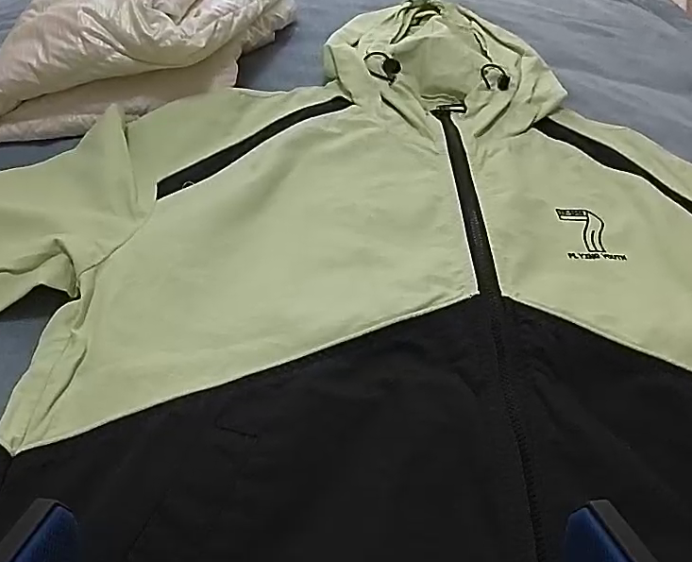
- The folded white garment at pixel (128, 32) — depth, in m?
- 0.44 m
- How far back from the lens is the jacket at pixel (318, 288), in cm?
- 35 cm
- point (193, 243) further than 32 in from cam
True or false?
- False
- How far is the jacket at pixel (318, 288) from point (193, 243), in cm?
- 9 cm
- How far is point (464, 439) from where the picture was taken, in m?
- 0.27 m
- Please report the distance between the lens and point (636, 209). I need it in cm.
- 44 cm
